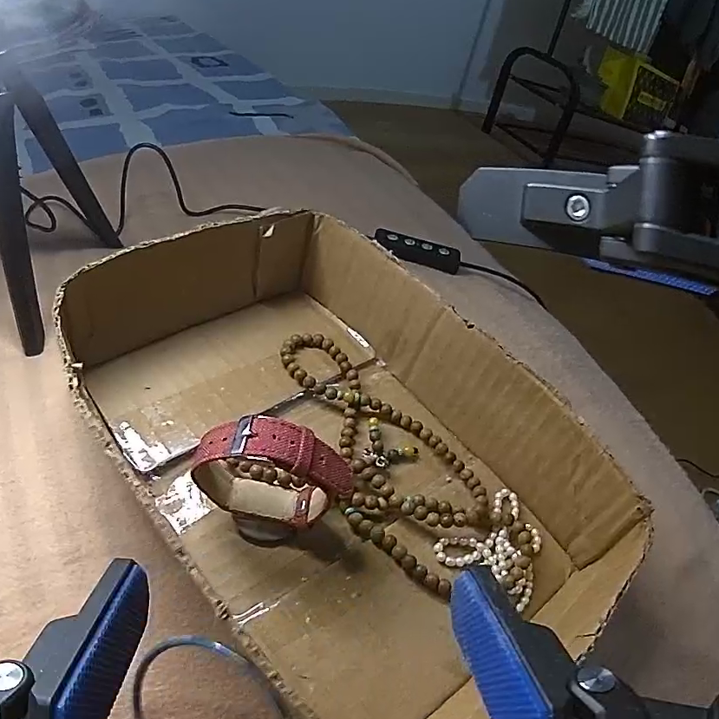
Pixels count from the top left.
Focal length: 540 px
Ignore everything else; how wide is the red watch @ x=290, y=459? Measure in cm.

Approx. 6 cm

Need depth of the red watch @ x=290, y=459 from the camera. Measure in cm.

Approx. 19 cm

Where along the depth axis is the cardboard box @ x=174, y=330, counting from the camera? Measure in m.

Approx. 0.30 m

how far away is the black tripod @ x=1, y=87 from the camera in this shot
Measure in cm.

Approx. 21 cm

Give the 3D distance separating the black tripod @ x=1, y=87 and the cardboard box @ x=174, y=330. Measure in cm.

Approx. 18 cm

